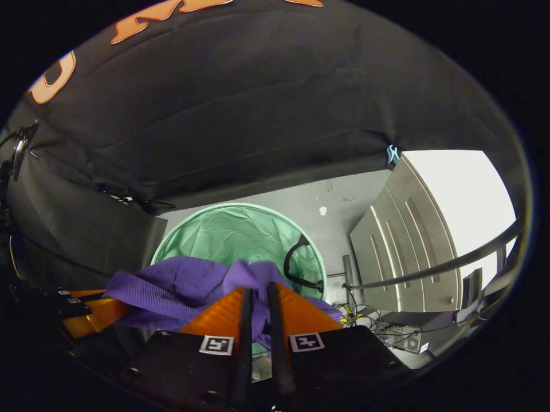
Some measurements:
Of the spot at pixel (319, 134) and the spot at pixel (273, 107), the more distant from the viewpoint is the spot at pixel (319, 134).
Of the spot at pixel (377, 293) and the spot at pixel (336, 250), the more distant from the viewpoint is the spot at pixel (336, 250).
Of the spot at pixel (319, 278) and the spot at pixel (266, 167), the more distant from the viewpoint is the spot at pixel (266, 167).
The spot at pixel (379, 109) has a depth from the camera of 0.614m.
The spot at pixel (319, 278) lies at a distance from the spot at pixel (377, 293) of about 0.388m.
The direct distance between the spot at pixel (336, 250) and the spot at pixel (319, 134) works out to 0.618m.
